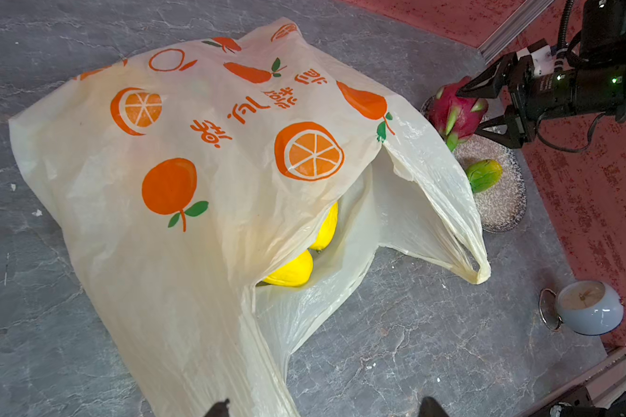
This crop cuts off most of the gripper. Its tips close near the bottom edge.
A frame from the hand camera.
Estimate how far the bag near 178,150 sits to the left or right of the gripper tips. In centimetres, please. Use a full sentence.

Seen from the wrist camera, the bag near 178,150 is offset from the fingertips by 10.8 centimetres to the left.

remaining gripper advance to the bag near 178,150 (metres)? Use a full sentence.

Depth-wise, along the approach, the bag near 178,150 lies in front of the fingers by 0.174 metres.

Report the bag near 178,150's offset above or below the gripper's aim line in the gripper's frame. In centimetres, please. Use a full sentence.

For the arm to point straight at the bag near 178,150, its up/down shift in the gripper frame is 3.4 centimetres up.

